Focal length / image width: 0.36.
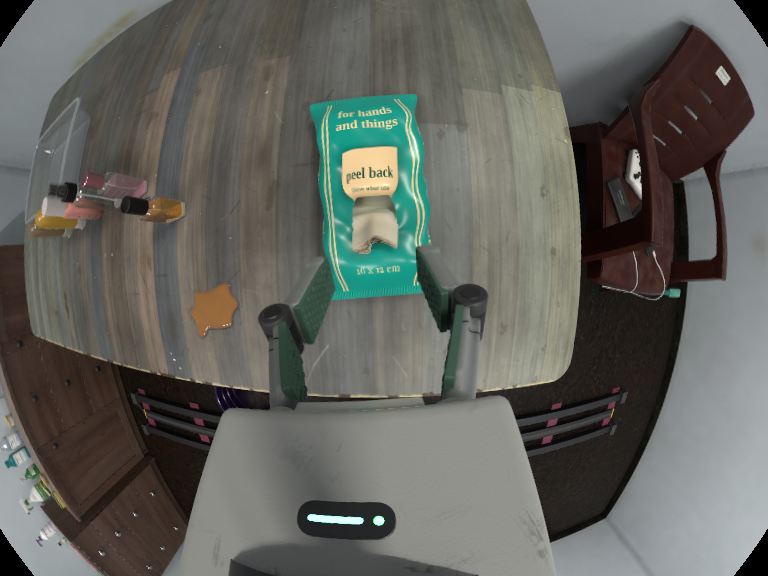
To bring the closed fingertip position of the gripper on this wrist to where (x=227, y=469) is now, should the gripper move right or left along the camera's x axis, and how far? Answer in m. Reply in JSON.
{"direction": "left", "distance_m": 0.030}

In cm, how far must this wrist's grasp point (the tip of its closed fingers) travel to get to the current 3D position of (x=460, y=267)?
12.9

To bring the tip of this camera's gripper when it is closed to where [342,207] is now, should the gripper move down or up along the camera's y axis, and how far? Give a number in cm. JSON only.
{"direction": "up", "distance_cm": 5.9}

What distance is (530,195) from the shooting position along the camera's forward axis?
24.9 cm

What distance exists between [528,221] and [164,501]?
2449 mm

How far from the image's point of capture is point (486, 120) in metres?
0.240

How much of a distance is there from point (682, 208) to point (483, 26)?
1842mm

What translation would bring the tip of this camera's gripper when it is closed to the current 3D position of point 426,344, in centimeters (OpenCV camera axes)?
(4.9, 6.3, 10.9)

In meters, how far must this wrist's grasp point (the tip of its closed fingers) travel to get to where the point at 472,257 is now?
0.138

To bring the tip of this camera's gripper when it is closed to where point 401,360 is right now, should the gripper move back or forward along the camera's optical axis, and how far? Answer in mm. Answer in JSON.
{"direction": "forward", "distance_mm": 111}

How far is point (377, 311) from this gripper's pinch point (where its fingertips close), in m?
0.109

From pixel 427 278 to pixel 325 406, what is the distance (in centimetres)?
8.9

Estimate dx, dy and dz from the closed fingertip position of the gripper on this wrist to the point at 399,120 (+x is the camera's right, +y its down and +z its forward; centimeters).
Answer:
(1.9, -13.5, 4.2)

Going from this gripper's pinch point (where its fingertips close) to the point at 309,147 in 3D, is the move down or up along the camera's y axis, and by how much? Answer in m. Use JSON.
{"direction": "up", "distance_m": 0.136}

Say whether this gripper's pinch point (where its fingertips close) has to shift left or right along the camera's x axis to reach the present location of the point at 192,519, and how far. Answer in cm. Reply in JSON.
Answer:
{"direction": "left", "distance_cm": 3.7}

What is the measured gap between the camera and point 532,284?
0.854 ft

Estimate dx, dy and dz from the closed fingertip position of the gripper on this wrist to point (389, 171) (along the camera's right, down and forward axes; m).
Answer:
(0.010, -0.082, 0.037)

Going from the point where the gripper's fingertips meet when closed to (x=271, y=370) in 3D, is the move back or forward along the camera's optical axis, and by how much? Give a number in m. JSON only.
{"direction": "back", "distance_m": 0.060}

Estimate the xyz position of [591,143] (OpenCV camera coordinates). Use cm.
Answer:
(62.6, -43.6, 57.4)

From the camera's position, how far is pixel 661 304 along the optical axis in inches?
39.38
